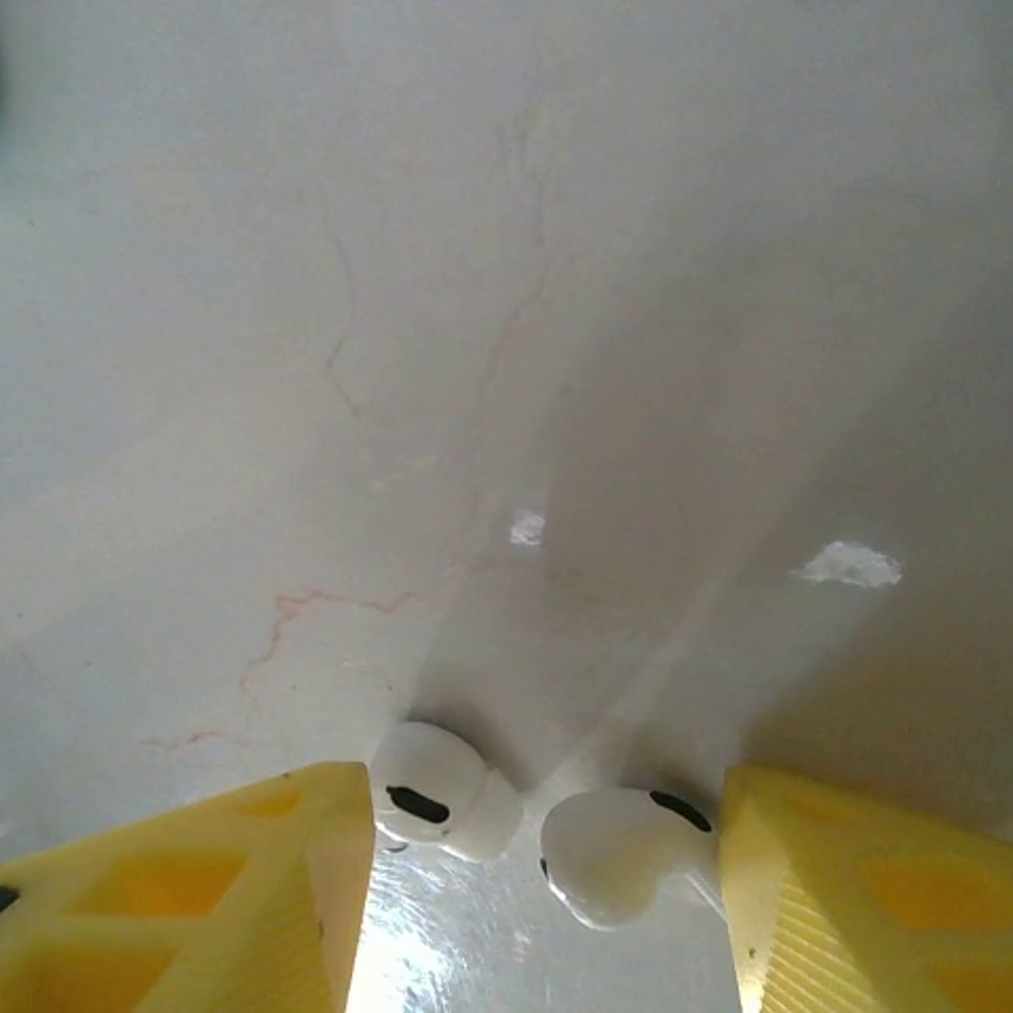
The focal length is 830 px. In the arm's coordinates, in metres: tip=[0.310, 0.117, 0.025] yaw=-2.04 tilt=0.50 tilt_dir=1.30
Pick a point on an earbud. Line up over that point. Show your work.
Earbud: pixel (615, 843)
Where the gripper would land: (559, 782)
Gap right in the picture ≈ 0.008 m
Gap up in the picture ≈ -0.003 m
Picture right, in the arm's axes = (cos(yaw), sin(yaw)) = (cos(-2.04), sin(-2.04)) = (-0.452, -0.892)
Picture up, in the arm's axes = (-sin(yaw), cos(yaw)) = (0.892, -0.452)
Move = gap right × picture right + gap up × picture up = 0.008 × (-0.452, -0.892) + (-0.003) × (0.892, -0.452) = (-0.006, -0.006) m
Target = tip + move = (0.310, 0.117) + (-0.006, -0.006) = (0.304, 0.111) m
Distance to move = √((-0.006)² + (-0.006)²) = 0.008 m
Already lined up (within 0.02 m)? 0.008 < 0.02, so yes
